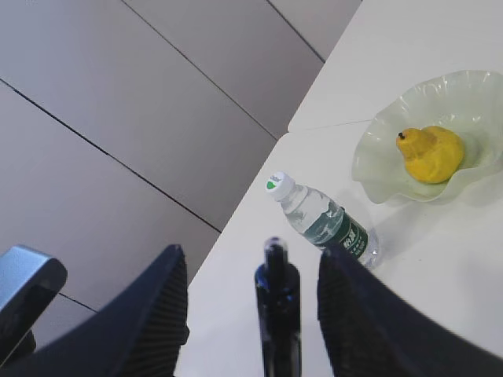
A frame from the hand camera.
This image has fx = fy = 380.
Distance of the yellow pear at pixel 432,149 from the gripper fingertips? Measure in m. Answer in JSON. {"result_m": 0.424}
